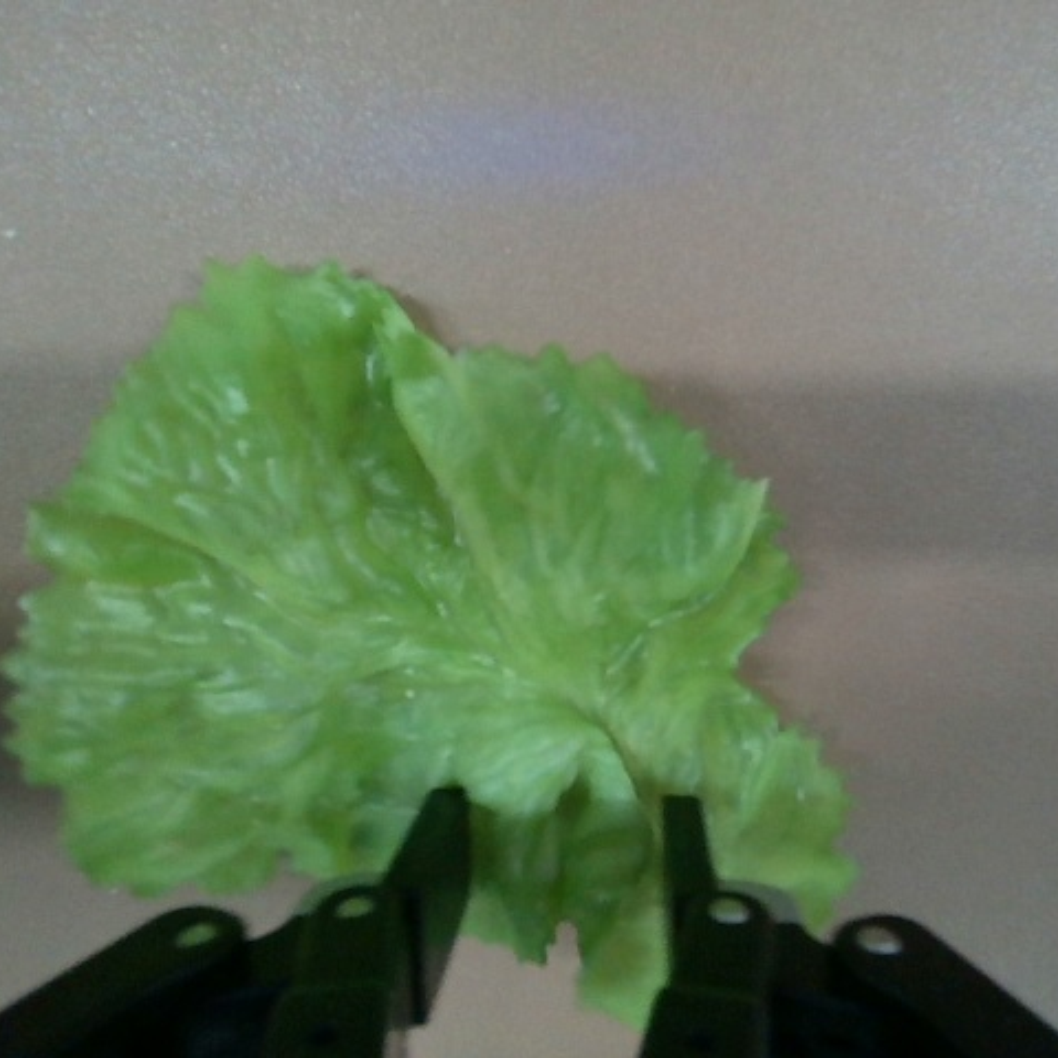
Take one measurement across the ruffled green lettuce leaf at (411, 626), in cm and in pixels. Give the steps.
Physical size ≈ 13.6 cm
Endpoints: (29, 525), (798, 730)
Size in pixels = √((798 - 29)² + (730 - 525)²) = 796 px
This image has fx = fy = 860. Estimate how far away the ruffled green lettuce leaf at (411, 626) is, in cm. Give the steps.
Distance from the camera = focal length × physical size / size in pixels = 860 × 13.6 / 796 = 14.7 cm
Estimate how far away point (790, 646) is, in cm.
15.7
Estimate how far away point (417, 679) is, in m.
0.138
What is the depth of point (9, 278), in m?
0.137
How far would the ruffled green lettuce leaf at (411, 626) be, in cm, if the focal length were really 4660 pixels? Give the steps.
Distance from the camera = focal length × physical size / size in pixels = 4660 × 13.6 / 796 = 79.6 cm
